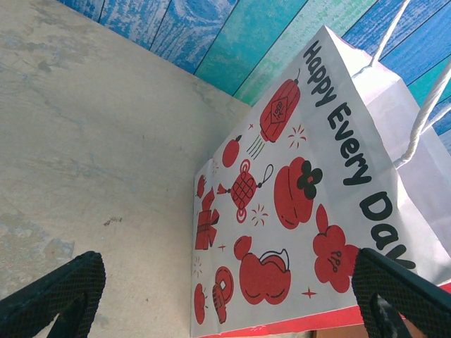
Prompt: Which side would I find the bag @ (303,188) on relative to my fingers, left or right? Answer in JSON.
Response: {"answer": "right"}

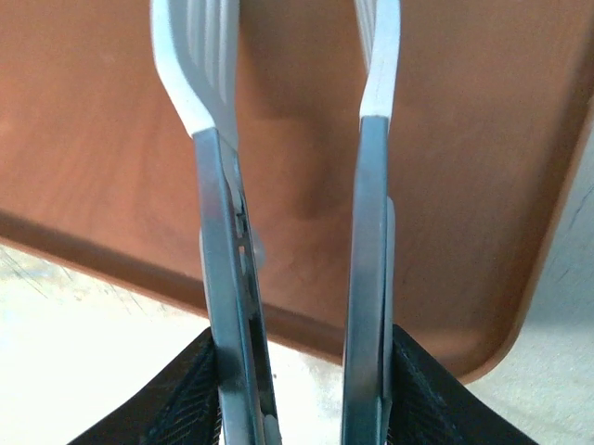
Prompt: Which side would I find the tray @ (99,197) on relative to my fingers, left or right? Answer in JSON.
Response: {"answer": "left"}

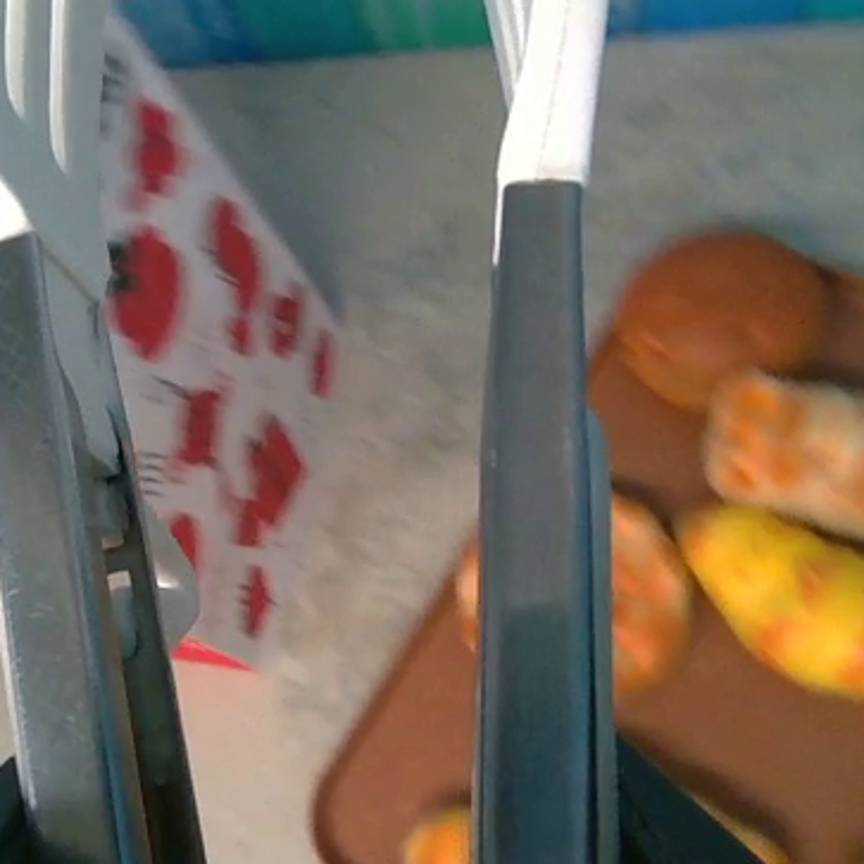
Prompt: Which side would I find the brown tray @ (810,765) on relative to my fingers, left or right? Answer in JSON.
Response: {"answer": "right"}

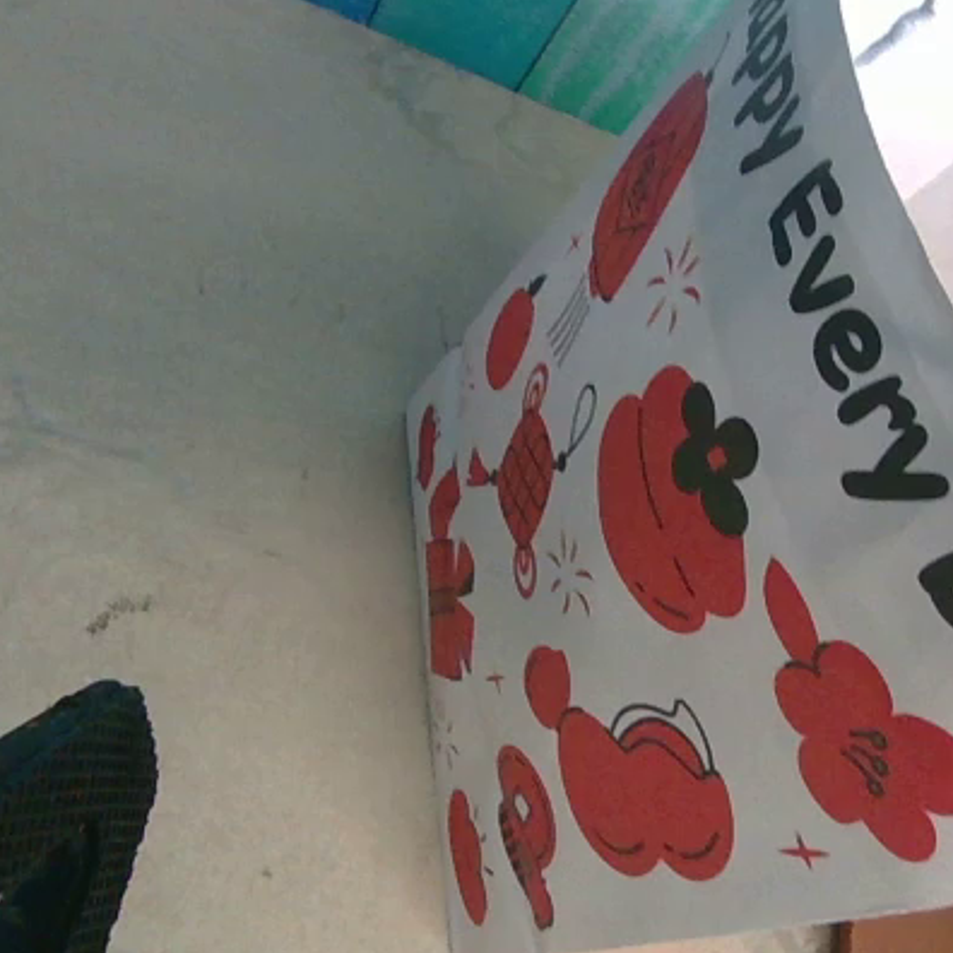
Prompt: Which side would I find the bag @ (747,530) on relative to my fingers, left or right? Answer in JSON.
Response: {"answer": "right"}

